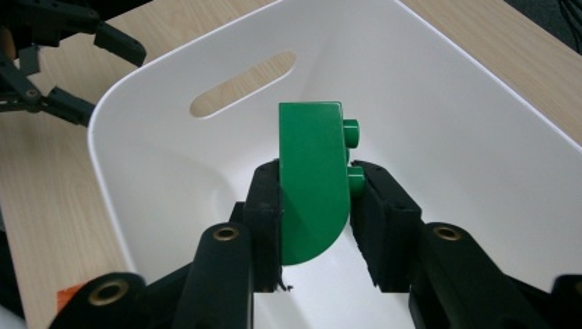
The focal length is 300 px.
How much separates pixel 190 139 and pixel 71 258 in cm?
16.6

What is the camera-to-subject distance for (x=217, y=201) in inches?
10.78

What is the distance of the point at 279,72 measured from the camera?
0.34m

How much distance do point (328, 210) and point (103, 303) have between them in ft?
0.19

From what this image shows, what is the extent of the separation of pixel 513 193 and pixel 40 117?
1.434ft

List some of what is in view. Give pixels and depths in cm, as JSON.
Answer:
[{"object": "green brick", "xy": [310, 181], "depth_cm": 9.2}]

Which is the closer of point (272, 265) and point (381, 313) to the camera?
point (272, 265)

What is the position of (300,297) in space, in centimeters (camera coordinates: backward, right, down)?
(-24.2, 0.8, 10.7)

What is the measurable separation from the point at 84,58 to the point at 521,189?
44.8 centimetres

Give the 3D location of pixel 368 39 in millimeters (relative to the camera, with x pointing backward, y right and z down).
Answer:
(-199, 51, -83)

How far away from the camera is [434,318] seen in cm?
6.6

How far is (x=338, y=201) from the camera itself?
0.294 ft

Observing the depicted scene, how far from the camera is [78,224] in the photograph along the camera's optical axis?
0.915 feet

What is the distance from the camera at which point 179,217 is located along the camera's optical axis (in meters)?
0.21

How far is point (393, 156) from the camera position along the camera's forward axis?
0.26m

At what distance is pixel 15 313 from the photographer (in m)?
0.30

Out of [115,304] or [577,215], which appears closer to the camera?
[115,304]
